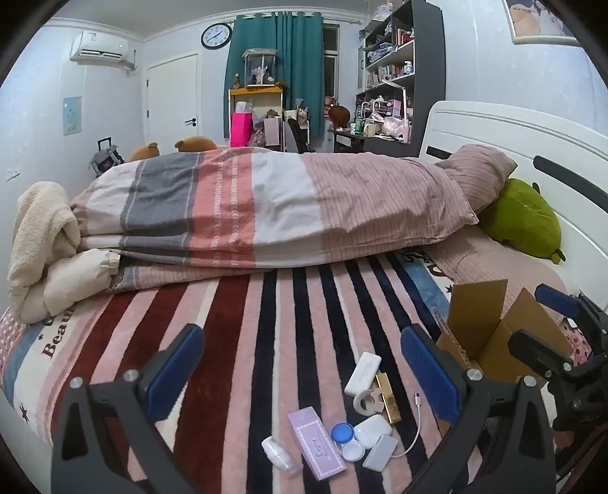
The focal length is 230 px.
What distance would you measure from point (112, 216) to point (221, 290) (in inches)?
14.07

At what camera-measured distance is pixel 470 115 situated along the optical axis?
793mm

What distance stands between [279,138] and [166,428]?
8.458 ft

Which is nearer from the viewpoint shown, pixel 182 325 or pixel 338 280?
pixel 182 325

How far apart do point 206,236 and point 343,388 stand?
42.9 centimetres

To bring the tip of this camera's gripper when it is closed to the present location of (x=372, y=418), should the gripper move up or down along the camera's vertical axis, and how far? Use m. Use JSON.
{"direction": "down", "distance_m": 0.192}

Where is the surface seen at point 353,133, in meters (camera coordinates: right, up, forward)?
(0.430, 1.052, 1.751)

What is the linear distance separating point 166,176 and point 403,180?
0.644 m

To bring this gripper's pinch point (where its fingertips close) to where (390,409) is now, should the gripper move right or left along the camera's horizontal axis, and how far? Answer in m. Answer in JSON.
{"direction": "right", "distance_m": 0.127}

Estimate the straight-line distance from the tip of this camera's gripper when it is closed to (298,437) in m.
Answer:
0.215

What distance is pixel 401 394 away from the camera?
0.299 metres

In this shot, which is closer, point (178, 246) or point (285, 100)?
point (178, 246)

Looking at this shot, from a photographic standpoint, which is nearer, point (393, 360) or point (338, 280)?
point (393, 360)

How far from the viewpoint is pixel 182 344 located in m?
0.087

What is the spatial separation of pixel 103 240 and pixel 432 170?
2.997ft

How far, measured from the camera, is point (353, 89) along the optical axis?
232.0cm

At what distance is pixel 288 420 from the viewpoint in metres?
0.268

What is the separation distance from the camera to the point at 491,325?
0.282 meters

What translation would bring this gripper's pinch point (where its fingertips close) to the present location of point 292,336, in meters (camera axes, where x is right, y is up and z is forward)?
(-0.020, -0.110, 0.276)

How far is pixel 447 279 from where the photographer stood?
1.785 ft

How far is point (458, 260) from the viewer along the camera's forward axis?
0.529 m

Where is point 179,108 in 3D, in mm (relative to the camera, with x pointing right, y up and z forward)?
(-1631, 1952, 2290)

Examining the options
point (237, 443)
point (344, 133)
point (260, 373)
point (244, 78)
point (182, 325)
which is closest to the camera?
point (237, 443)

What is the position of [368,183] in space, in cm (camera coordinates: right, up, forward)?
(17.3, 19.4, 57.9)

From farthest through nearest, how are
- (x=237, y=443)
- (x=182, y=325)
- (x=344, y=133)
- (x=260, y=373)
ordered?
(x=344, y=133)
(x=182, y=325)
(x=260, y=373)
(x=237, y=443)

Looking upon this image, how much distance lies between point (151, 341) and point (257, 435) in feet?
0.865

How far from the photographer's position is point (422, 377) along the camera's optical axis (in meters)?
0.082
